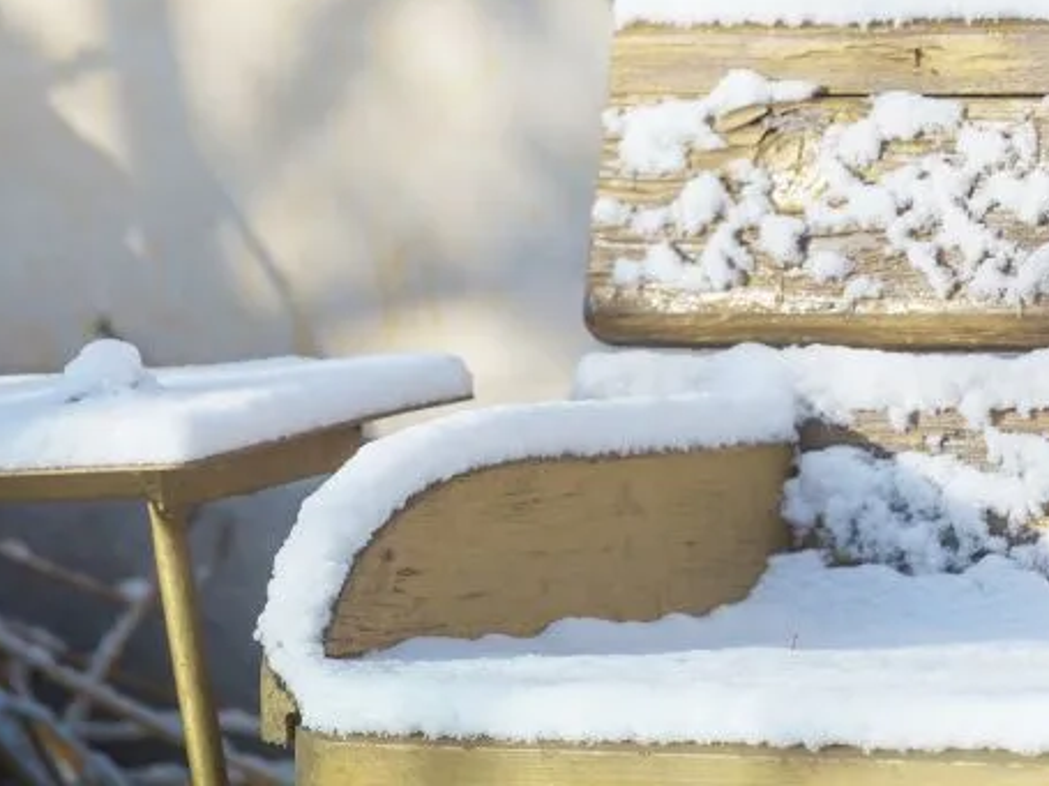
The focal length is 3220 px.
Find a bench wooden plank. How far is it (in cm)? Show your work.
Pixel: (568, 547)
Edge pixels: (342, 593), (775, 501)
Size in pixels = sqrt((775 - 342)**2 + (593 - 501)**2) = 443 px
Real size ~ 29.6 cm
Distance = focal length * real size / size in pixels = 3220 * 29.6 / 443 = 215.2 cm
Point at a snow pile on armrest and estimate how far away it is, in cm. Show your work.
Pixel: (464, 455)
Edge pixels: (275, 570), (773, 390)
Size in pixels = sqrt((773 - 275)**2 + (570 - 390)**2) = 530 px
Real size ~ 33.4 cm
Distance = focal length * real size / size in pixels = 3220 * 33.4 / 530 = 202.9 cm
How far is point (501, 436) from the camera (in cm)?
209.4
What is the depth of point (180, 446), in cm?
233.3
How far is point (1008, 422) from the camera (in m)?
2.35
